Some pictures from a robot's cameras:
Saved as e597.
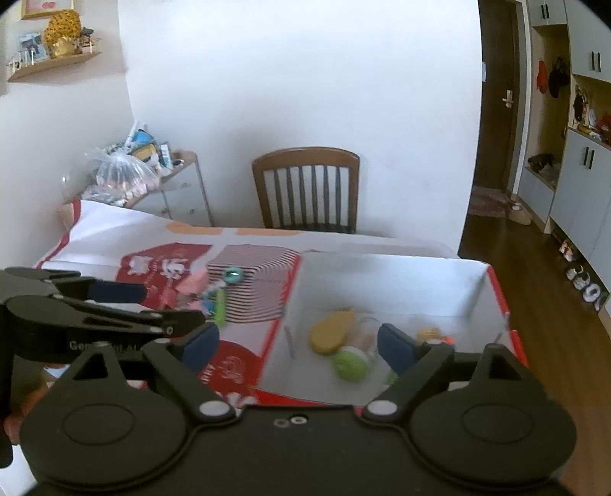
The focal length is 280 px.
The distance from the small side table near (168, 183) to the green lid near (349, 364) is one hundred five centimetres.
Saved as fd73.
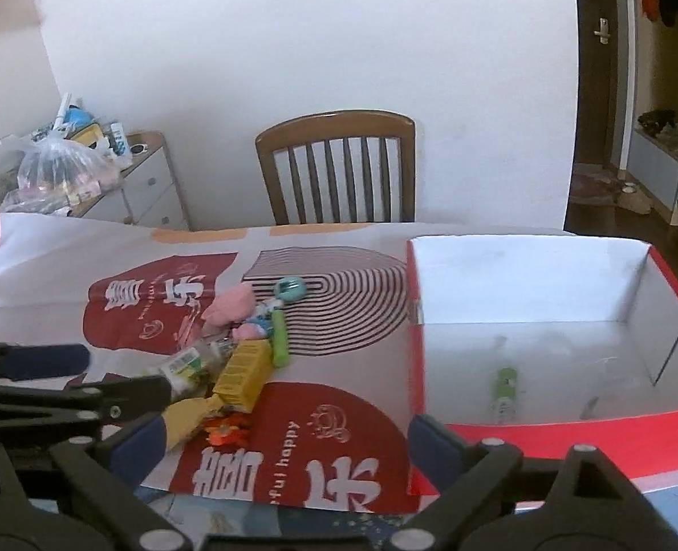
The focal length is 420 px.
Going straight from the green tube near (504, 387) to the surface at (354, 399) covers fourteen centimetres.
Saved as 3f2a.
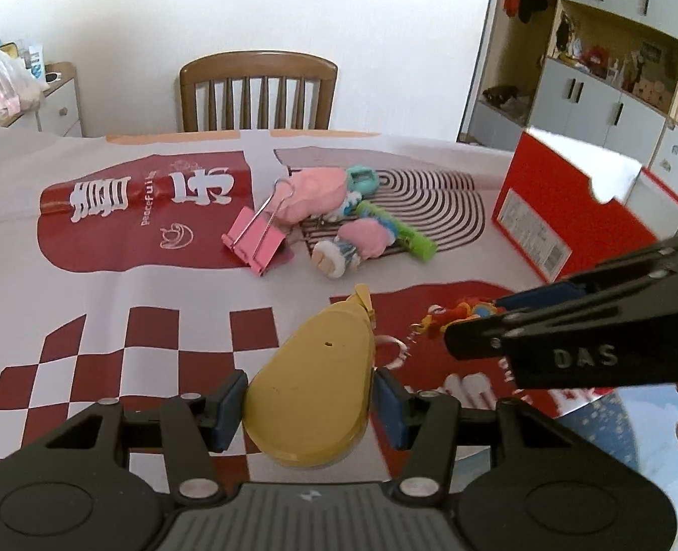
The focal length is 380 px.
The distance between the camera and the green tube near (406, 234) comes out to thirty centimetres.
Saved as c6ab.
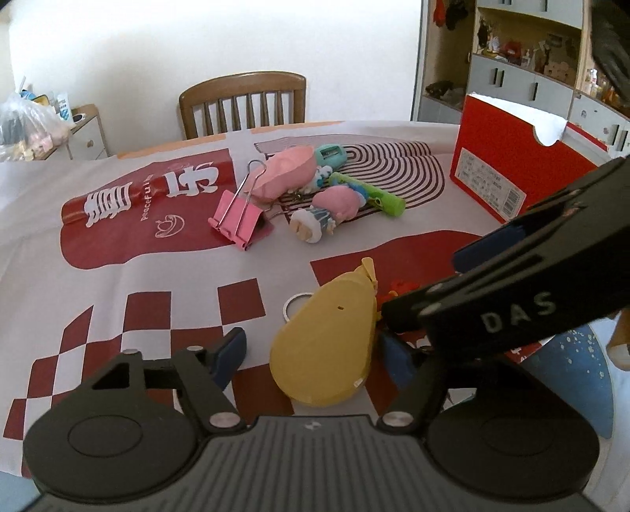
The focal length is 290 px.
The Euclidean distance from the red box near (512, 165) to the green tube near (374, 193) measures fourteen centimetres.
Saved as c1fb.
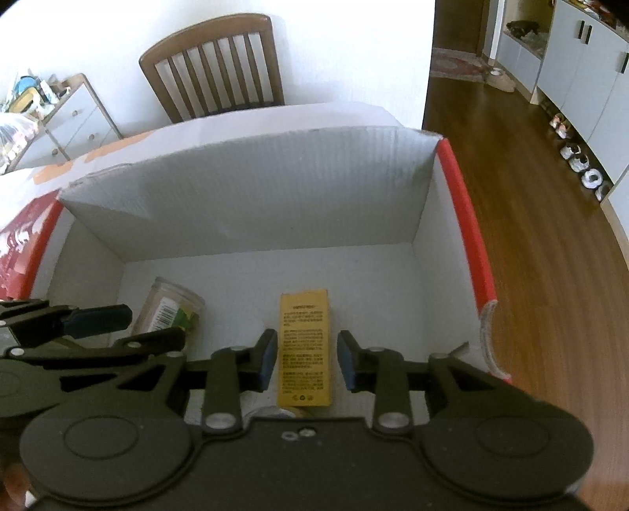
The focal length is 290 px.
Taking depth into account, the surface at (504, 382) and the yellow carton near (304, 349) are twelve centimetres apart.
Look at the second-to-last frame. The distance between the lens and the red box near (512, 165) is twenty-two centimetres.
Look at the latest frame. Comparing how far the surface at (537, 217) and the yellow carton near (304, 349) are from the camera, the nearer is the yellow carton near (304, 349).
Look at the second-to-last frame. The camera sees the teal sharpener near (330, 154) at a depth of thirty-one centimetres.
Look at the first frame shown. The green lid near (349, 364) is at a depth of thirty-two centimetres.
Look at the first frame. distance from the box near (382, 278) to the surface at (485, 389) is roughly thirty-four centimetres
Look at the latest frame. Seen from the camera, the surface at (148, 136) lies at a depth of thirty-six centimetres.
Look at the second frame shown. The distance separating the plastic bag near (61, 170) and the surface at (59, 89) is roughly fifty-five centimetres.
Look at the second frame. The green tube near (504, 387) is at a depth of thirty-six centimetres.
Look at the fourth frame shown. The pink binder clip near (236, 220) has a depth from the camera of twenty-three centimetres.
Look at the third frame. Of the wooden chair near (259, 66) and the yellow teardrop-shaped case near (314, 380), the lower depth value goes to the yellow teardrop-shaped case.
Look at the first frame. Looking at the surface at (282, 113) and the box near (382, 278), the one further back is the surface at (282, 113).
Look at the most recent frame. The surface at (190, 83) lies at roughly eighty-two centimetres from the camera.
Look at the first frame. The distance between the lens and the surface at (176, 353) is nine centimetres.
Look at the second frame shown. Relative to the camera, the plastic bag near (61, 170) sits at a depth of eighty-three centimetres.
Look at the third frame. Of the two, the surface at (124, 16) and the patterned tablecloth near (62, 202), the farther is the surface at (124, 16).
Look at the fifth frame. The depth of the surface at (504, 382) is six centimetres.
